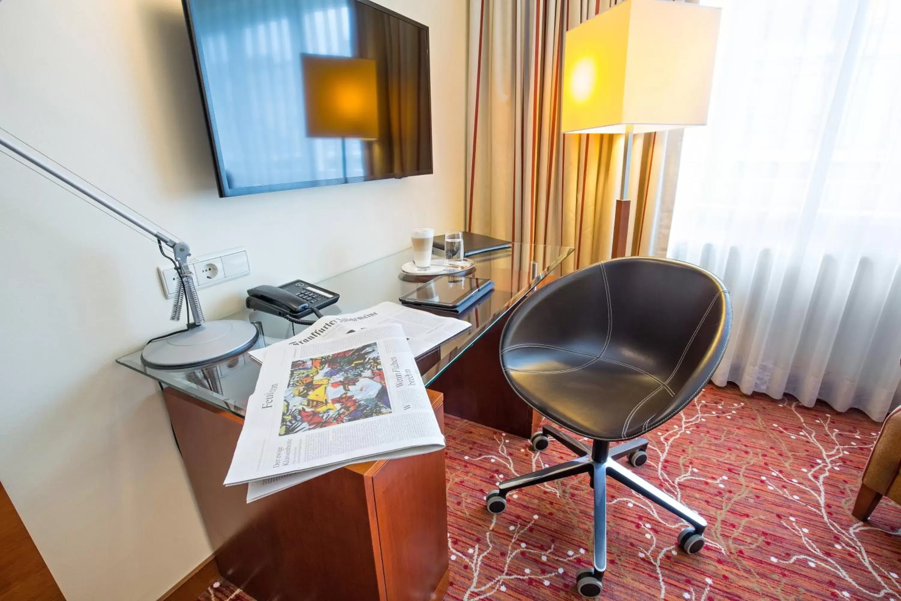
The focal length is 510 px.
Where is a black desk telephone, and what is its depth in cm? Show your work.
Position in the image: (291, 300)
Edges: (246, 300), (337, 301)
Size in the image = √((337 - 246)² + (301 - 300)²) = 91 px
Real size ≈ 23.0 cm
Depth = focal length · real size / size in the image = 510 · 23.0 / 91 = 128.9 cm
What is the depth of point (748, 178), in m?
1.877
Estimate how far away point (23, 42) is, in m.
0.938
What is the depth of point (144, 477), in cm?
118.5
